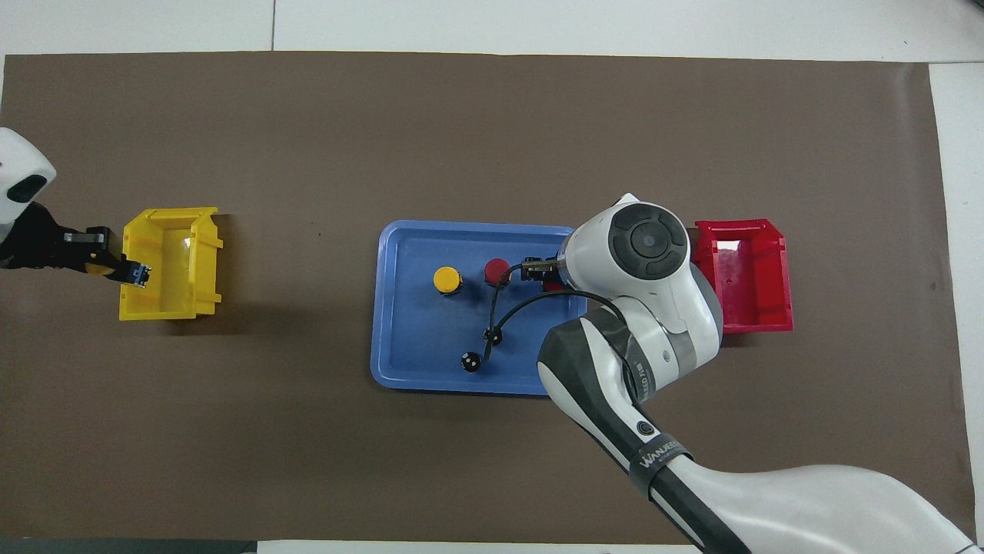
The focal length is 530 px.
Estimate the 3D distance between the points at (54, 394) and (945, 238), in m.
1.460
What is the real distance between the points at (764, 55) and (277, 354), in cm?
95.1
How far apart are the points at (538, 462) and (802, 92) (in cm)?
75.6
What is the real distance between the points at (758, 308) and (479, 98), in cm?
57.4
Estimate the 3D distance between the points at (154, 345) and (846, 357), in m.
1.108
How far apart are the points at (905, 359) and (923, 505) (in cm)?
63.4
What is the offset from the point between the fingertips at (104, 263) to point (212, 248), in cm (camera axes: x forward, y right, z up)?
17.4, 4.3, 2.9
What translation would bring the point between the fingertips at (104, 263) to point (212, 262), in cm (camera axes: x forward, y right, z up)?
18.1, 4.0, 0.6
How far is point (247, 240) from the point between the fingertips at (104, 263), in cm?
22.1
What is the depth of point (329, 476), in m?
0.817
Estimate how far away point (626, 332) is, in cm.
46.5
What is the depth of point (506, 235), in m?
0.839
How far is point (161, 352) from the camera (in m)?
0.844
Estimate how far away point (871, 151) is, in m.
0.884
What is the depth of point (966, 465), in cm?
81.7
